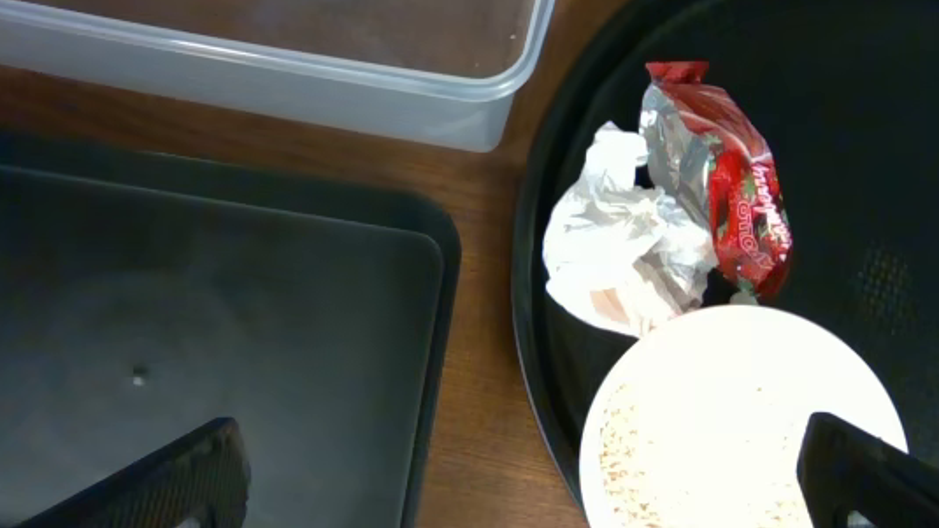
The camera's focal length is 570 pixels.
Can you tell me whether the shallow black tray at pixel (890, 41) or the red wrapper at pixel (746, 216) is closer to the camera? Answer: The red wrapper, by the look of it.
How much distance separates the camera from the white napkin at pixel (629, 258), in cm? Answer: It's about 23.5cm away.
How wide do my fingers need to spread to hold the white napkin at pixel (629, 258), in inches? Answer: My estimate is 2.8in.
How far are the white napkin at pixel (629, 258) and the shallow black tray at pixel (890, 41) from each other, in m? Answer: It's about 0.198m.
